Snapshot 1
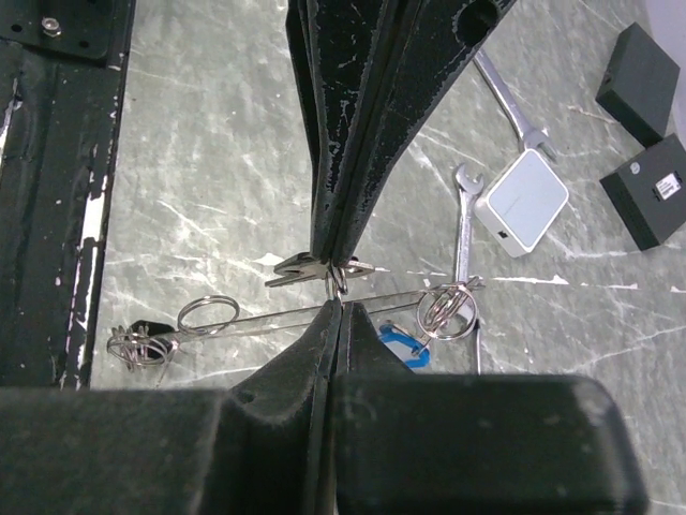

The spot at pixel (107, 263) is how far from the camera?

~12.6in

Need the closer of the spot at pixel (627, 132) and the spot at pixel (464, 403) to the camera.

The spot at pixel (464, 403)

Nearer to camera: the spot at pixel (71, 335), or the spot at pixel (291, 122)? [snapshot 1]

The spot at pixel (71, 335)

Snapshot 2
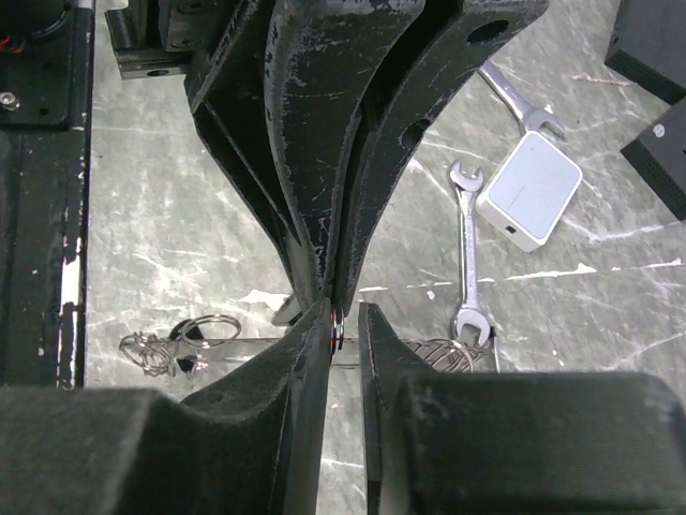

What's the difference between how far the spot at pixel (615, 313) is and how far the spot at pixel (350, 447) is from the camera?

~3.6in

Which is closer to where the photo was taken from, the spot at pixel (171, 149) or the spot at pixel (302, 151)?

The spot at pixel (302, 151)

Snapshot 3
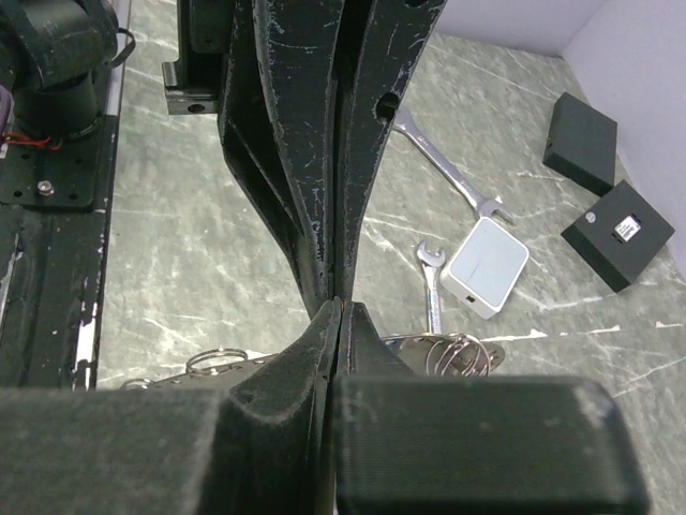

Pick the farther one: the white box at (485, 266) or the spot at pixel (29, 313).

The white box at (485, 266)

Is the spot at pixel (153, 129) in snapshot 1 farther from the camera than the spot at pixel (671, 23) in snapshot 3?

Nope

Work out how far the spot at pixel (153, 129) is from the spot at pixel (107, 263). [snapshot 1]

~4.3in

